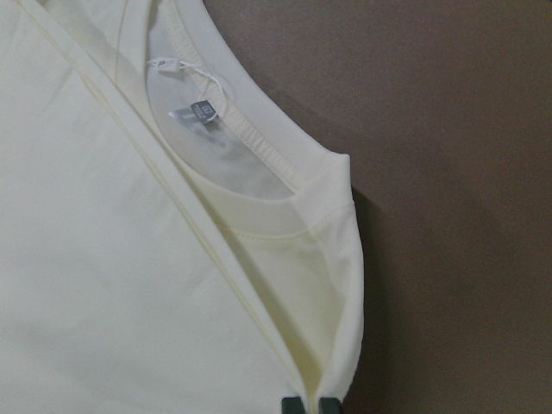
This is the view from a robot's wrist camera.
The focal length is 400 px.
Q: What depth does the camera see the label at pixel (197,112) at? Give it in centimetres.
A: 24.3
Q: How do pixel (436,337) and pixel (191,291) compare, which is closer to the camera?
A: pixel (436,337)
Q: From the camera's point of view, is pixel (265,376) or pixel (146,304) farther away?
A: pixel (146,304)
